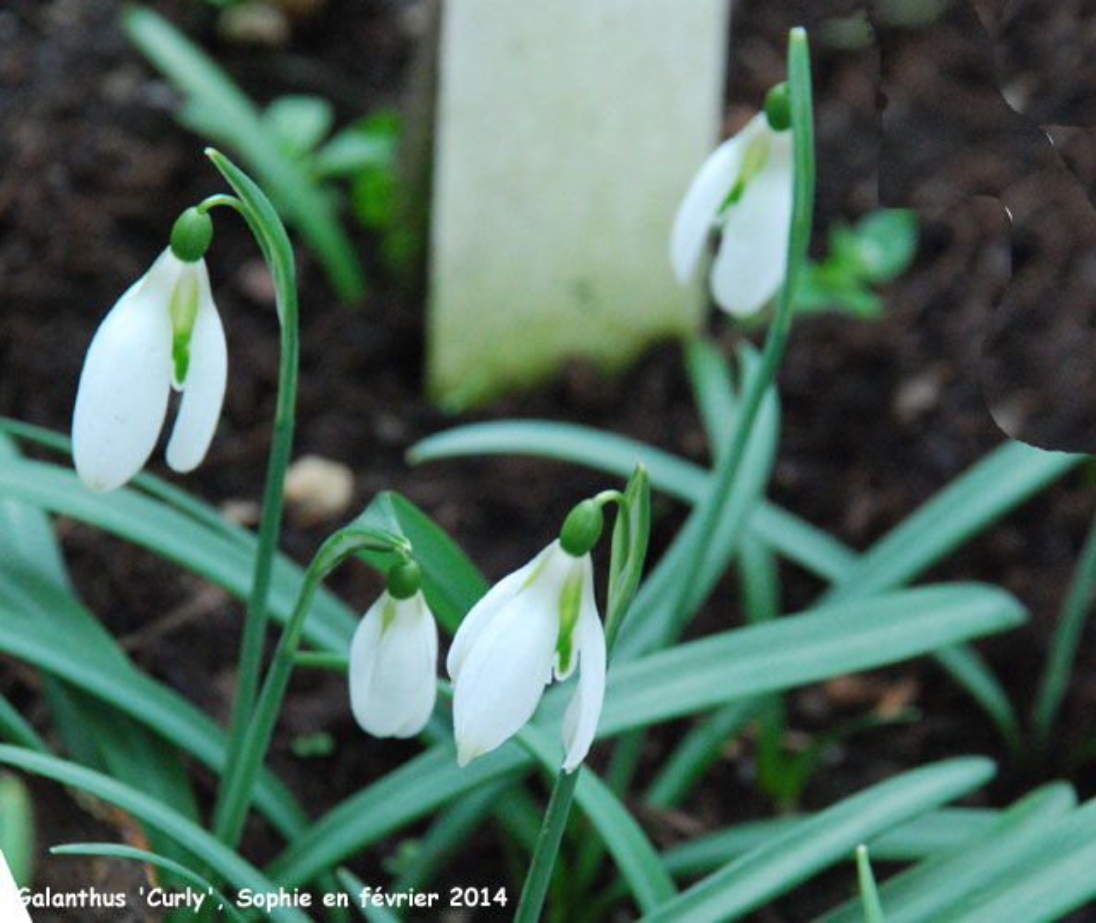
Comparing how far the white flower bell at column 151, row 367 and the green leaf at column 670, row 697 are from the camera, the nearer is the white flower bell.
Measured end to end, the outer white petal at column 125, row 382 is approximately 24 mm.
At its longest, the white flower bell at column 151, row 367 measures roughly 29 mm.
